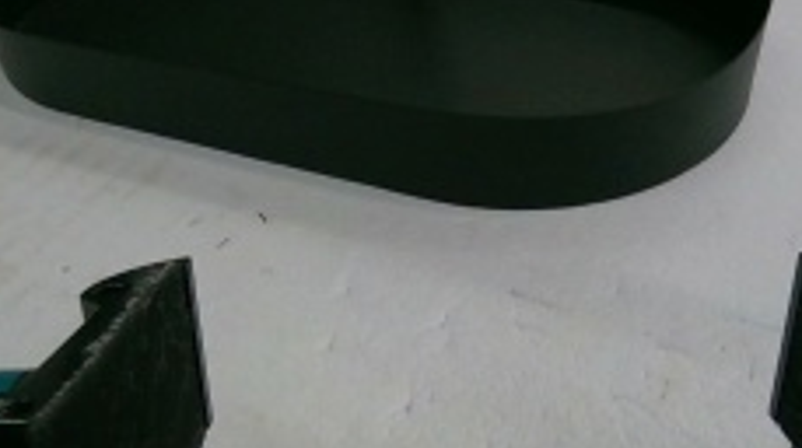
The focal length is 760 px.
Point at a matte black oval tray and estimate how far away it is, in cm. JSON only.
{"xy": [425, 152], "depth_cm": 20.8}
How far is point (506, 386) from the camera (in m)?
0.173
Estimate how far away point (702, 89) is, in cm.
19.8
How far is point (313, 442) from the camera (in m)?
0.166
